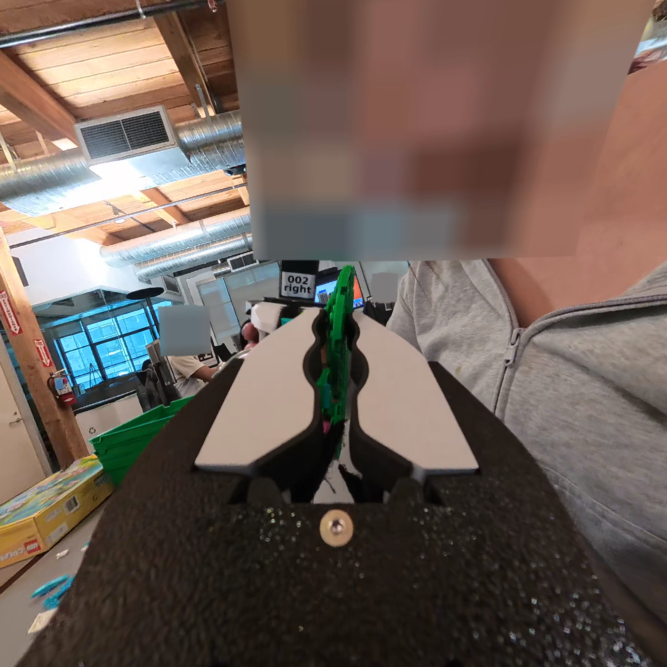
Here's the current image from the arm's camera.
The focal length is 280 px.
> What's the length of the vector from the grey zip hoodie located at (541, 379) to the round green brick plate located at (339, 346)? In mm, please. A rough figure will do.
166 millimetres.
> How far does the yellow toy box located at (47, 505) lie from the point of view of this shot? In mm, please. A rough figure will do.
477 millimetres.
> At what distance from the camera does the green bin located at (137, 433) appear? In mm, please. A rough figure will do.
565 millimetres.
